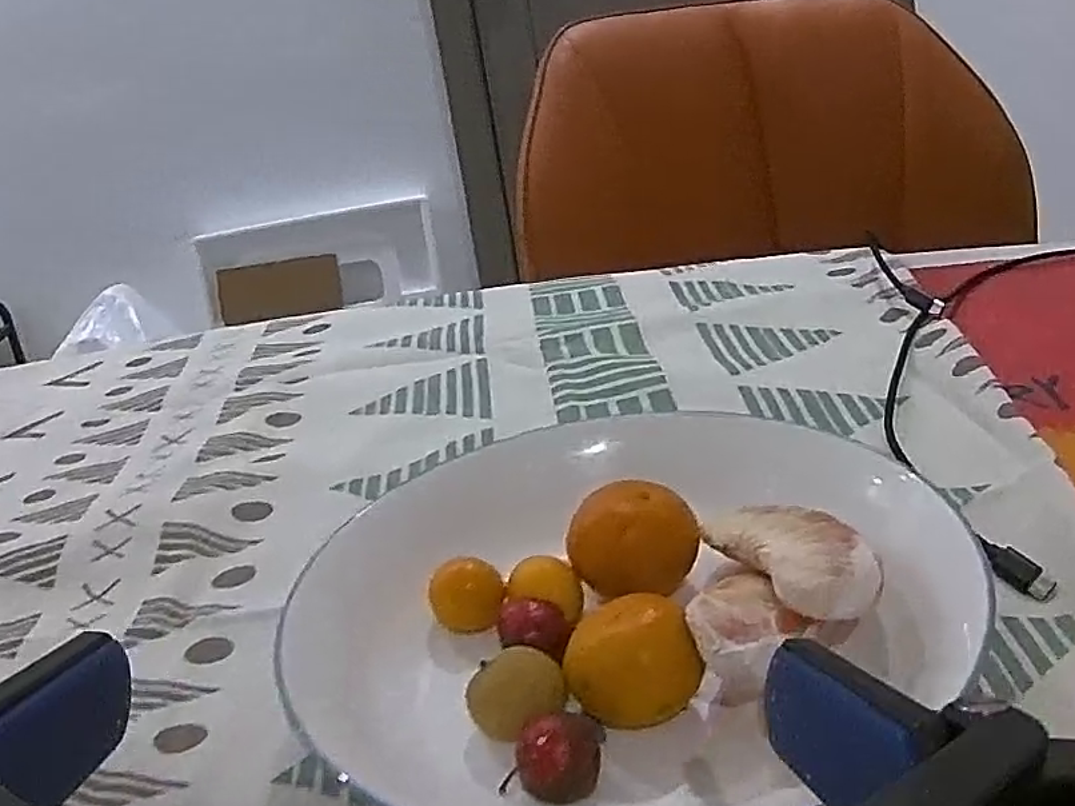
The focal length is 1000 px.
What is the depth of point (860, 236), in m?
0.845
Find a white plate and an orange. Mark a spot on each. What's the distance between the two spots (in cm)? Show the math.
White plate: at (374, 682), depth: about 28.9 cm
Orange: at (632, 665), depth: about 25.5 cm
Offset in the image plane: about 7.2 cm
Depth offset = 28.9 - 25.5 = 3.4 cm
Straight-line distance = sqrt(offset in the image plane^2 + depth offset^2) = sqrt(7.2^2 + 3.4^2) = 8.0 cm
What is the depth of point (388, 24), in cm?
171.0
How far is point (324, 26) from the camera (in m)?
1.720
